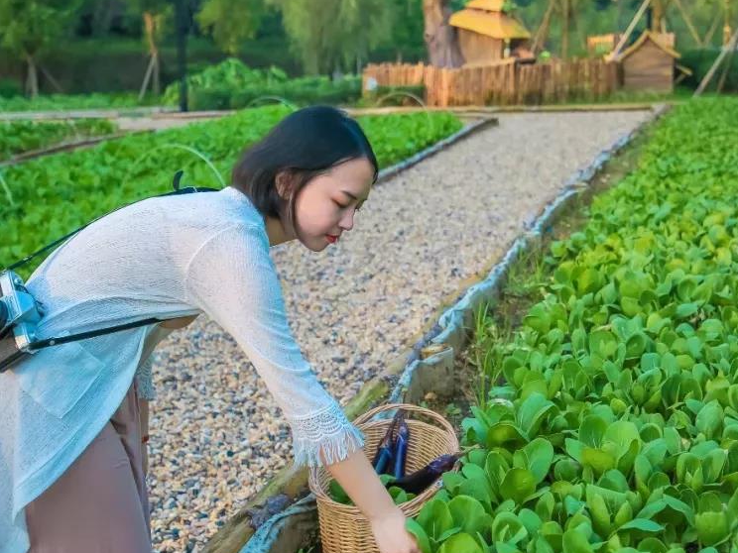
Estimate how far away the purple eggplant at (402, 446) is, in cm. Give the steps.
Opposite edges: (405, 420), (397, 480)
Actual size ≈ 16.9 cm
Apparent size = √((405 − 397)² + (480 − 420)²) = 61 px
Focal length ≈ 840 px
Depth = focal length × actual size / apparent size = 840 × 16.9 / 61 = 232.7 cm
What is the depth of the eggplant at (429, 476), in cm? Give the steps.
Opposite edges: (394, 487), (461, 453)
Actual size ≈ 18.9 cm
Apparent size = √((461 − 394)² + (487 − 453)²) = 75 px
Depth = focal length × actual size / apparent size = 840 × 18.9 / 75 = 211.7 cm
